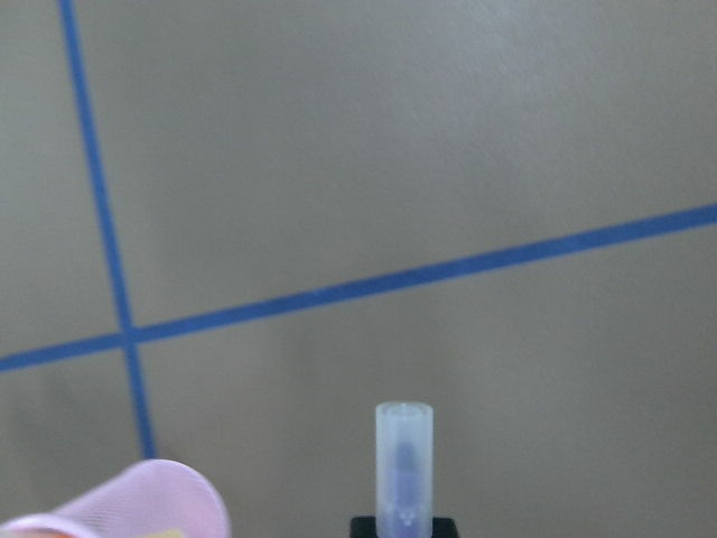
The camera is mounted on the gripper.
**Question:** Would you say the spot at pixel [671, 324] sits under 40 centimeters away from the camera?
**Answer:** yes

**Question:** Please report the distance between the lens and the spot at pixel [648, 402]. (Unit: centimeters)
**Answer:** 26.8 centimeters

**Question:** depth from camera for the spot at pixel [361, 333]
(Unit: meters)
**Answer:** 0.297 meters

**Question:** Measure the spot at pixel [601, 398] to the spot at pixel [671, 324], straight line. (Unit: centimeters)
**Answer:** 5.3 centimeters

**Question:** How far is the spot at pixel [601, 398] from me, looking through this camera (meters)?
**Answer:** 0.272 meters

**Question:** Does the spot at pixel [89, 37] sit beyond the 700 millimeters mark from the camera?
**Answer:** no

